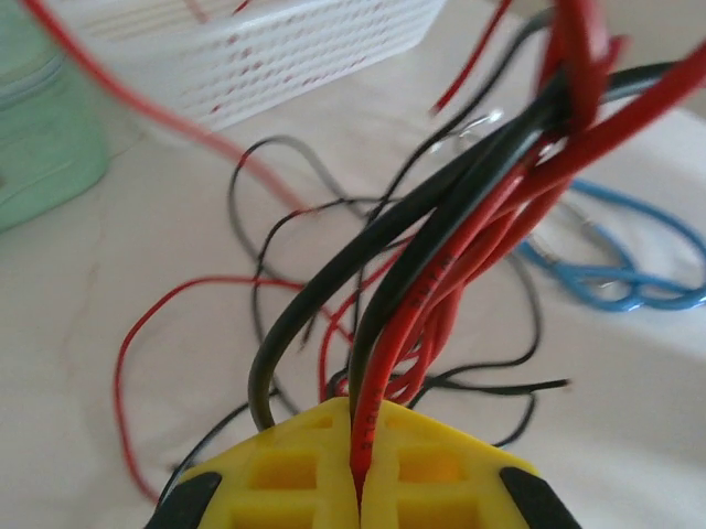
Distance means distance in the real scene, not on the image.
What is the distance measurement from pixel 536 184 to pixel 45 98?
26.6 cm

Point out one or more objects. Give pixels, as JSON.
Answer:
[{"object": "red cable", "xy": [382, 386]}, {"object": "black strand", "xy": [289, 331]}]

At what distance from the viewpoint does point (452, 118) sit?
381 millimetres

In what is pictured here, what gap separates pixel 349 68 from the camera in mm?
376

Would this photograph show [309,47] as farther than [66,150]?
Yes

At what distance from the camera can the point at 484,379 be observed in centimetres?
25.5

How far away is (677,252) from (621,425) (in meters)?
0.159

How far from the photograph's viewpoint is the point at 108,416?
0.218 meters

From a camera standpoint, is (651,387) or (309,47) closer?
(651,387)

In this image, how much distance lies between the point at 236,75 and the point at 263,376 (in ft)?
0.824

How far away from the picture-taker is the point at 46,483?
0.654 ft

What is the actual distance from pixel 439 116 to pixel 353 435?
1.165ft

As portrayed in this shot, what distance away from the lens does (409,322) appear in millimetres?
63

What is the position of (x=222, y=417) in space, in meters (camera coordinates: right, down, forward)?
(-0.068, 0.080, 0.225)

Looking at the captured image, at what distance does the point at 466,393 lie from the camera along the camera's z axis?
249 mm

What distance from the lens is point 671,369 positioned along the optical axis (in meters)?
0.275

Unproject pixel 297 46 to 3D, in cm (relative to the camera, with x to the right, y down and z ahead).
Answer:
(-3.9, -14.8, 29.5)

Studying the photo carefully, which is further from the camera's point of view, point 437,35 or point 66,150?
point 437,35
